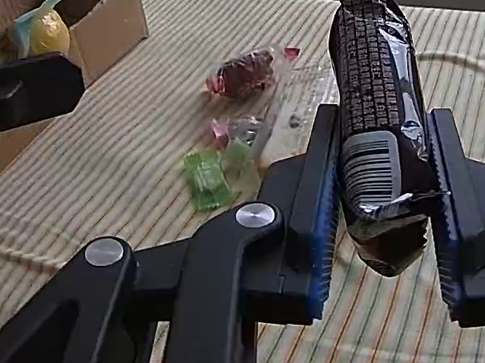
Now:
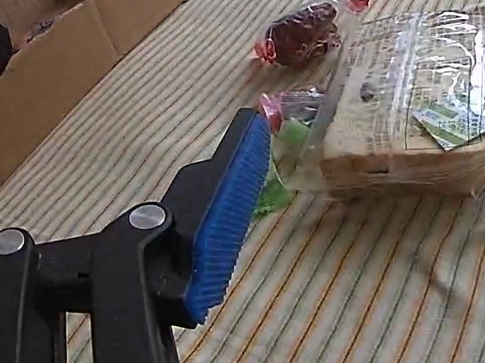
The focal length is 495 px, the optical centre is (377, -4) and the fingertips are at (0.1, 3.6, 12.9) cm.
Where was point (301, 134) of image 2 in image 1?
[243, 151]
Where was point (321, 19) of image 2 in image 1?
[261, 64]
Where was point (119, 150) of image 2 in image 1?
[95, 158]
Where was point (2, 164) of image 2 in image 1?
out of view
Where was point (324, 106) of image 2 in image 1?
[261, 130]
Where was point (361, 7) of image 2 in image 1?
[292, 56]
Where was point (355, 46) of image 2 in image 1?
[286, 86]
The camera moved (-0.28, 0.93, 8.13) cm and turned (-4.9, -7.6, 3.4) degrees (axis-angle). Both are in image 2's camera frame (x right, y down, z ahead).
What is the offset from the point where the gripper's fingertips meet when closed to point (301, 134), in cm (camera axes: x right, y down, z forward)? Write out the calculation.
In image 1: (243, 151)
Lens distortion: too large to triangulate
Depth ≈ 23.4 cm
Right of the camera ≈ -3.8 cm
Down from the camera ≈ 6.7 cm
From the fingertips = (right, down, depth) − fingertips = (-3.8, 6.7, 23.4) − (0.1, 3.6, 12.9) = (-3.9, 3.1, 10.5) cm
Between the fingers? no
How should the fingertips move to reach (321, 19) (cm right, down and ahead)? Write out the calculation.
In image 1: (261, 64)
Lens distortion: too large to triangulate
Depth ≈ 30.2 cm
Right of the camera = (x − centre x) × depth / focal length = (321 − 377) × 30.2 / 495 = -3.4 cm
Down from the camera = (y − centre y) × depth / focal length = (19 − (-4)) × 30.2 / 495 = 1.4 cm
From the fingertips = (right, down, depth) − fingertips = (-3.4, 1.4, 30.2) − (0.1, 3.6, 12.9) = (-3.5, -2.2, 17.3) cm
Between the fingers? no
